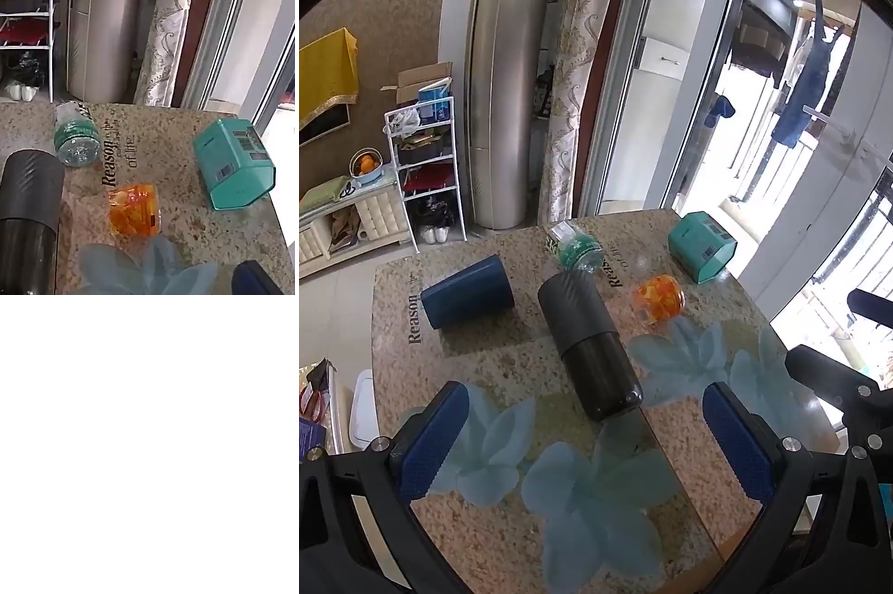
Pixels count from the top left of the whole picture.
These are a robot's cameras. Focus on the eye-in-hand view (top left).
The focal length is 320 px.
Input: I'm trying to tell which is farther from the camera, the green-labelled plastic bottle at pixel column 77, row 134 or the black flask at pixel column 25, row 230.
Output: green-labelled plastic bottle
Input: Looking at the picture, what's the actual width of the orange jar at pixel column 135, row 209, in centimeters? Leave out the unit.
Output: 6
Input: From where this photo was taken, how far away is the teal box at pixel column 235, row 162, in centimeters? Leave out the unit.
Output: 37
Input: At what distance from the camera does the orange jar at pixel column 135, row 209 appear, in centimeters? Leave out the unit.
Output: 36
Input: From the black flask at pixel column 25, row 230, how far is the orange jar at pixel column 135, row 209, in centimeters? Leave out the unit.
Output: 13
